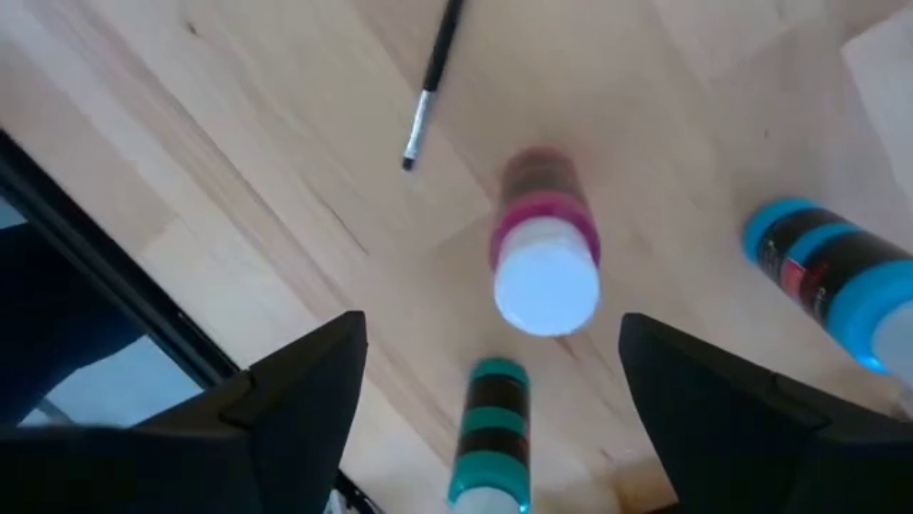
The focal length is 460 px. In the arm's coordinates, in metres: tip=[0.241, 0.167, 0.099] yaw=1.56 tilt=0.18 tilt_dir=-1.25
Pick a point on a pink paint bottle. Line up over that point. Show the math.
Pink paint bottle: pixel (547, 257)
Where the gripper would land: (502, 306)
Gap right in the image ≈ 0.010 m
Gap up in the image ≈ 0.014 m
Image right, in the arm's axes = (cos(yaw), sin(yaw)) = (cos(1.56), sin(1.56)) = (0.011, 1.000)
Image up, in the arm's axes = (-sin(yaw), cos(yaw)) = (-1.000, 0.011)
Move = gap right · image right + gap up · image up = 0.010 · (0.011, 1.000) + 0.014 · (-1.000, 0.011) = (-0.014, 0.010) m
Target = tip + move = (0.241, 0.167) + (-0.014, 0.010) = (0.227, 0.177) m
Length of the move = √((-0.014)² + 0.010²) = 0.017 m
Lined up before moving (within 0.02 m)? 0.017 < 0.02, so yes
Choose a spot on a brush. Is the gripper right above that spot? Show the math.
Brush: pixel (432, 79)
Where the gripper would land: (502, 306)
Gap right in the image ≈ -0.038 m
Gap up in the image ≈ 0.050 m
Image right, in the arm's axes = (cos(yaw), sin(yaw)) = (cos(1.56), sin(1.56)) = (0.011, 1.000)
Image up, in the arm's axes = (-sin(yaw), cos(yaw)) = (-1.000, 0.011)
Move = gap right · image right + gap up · image up = -0.038 · (0.011, 1.000) + 0.050 · (-1.000, 0.011) = (-0.050, -0.037) m
Target = tip + move = (0.241, 0.167) + (-0.050, -0.037) = (0.191, 0.130) m
Length of the move = √((-0.050)² + (-0.037)²) = 0.062 m
Lined up (within 0.02 m)? 0.062 ≥ 0.02, so no
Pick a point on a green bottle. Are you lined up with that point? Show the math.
Green bottle: pixel (494, 427)
Where the gripper would land: (502, 306)
Gap right in the image ≈ -0.004 m
Gap up in the image ≈ -0.091 m
Image right, in the arm's axes = (cos(yaw), sin(yaw)) = (cos(1.56), sin(1.56)) = (0.011, 1.000)
Image up, in the arm's axes = (-sin(yaw), cos(yaw)) = (-1.000, 0.011)
Move = gap right · image right + gap up · image up = -0.004 · (0.011, 1.000) + (-0.091) · (-1.000, 0.011) = (0.091, -0.005) m
Target = tip + move = (0.241, 0.167) + (0.091, -0.005) = (0.332, 0.162) m
Length of the move = √(0.091² + (-0.005)²) = 0.091 m
Lined up (within 0.02 m)? 0.091 ≥ 0.02, so no
